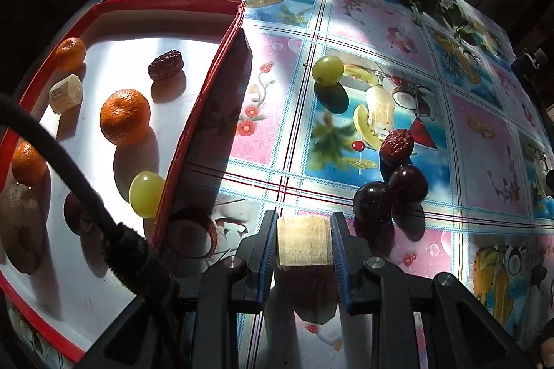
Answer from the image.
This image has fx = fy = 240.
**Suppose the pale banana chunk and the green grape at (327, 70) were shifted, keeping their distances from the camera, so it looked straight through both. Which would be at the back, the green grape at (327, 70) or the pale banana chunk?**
the green grape

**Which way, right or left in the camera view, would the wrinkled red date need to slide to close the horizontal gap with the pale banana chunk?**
left

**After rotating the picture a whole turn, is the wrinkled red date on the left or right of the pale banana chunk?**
right

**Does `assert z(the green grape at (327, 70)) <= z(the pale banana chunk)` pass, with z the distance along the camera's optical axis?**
no

